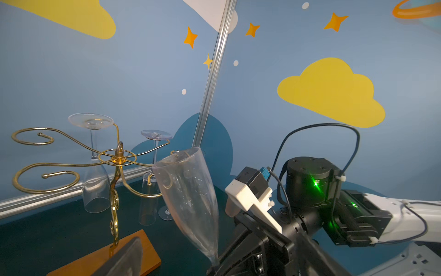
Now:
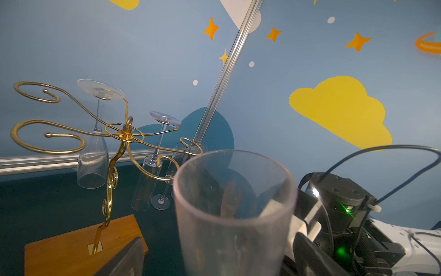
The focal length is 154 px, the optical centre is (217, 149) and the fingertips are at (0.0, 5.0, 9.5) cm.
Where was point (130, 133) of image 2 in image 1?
[122, 156]
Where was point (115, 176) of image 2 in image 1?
[116, 198]
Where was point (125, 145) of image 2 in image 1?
[119, 169]
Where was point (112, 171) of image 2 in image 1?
[113, 194]
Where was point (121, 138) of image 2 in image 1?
[114, 163]
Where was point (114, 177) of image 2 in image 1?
[116, 199]
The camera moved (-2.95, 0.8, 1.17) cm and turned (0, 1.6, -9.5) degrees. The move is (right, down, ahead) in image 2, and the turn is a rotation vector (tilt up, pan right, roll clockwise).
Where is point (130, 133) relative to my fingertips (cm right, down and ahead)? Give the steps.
In image 1: (122, 156)
Lens distortion: small, but non-square pixels can throw off triangulation
Depth ≈ 24.4 cm
Right of the camera = (x - centre x) * depth / focal length = (130 - 217) * 24.4 / 154 = -13.8 cm
Down from the camera = (y - centre y) * depth / focal length = (133 - 149) * 24.4 / 154 = -2.5 cm
From the fingertips = (right, down, depth) - fingertips = (-13.8, -2.5, 24.4) - (0.0, 5.0, 9.5) = (-13.8, -7.5, 14.9) cm
Is that point where the fingertips would close? no
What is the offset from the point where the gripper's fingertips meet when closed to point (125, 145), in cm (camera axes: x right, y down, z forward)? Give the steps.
In image 1: (119, 169)
Lens distortion: small
With the camera's turn undone = (119, 169) rotated by (0, -1.6, 9.5) degrees = (111, 152)
Shift in x = 111 - 125 = -14 px
Pixels from centre = 111 - 217 = -106 px
Depth = (focal length * move right - pixels from centre * move ahead) / shift = (154 * (-2.95) - (-106) * 1.17) / (-14) = (-454.3 - (-124.02)) / (-14) = -330.28 / (-14) = 23.6 cm
Right of the camera = (x - centre x) * depth / focal length = (125 - 217) * 23.6 / 154 = -14.1 cm
Down from the camera = (y - centre y) * depth / focal length = (145 - 149) * 23.6 / 154 = -0.6 cm
From the fingertips = (right, down, depth) - fingertips = (-14.1, -0.6, 23.6) - (0.0, 5.0, 9.5) = (-14.1, -5.6, 14.1) cm
Is that point where the fingertips would close? no
